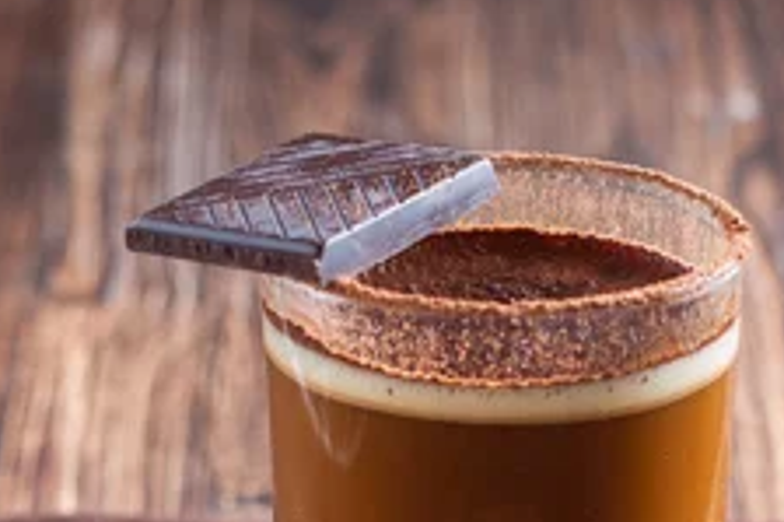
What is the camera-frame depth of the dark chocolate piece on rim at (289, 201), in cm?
62.9
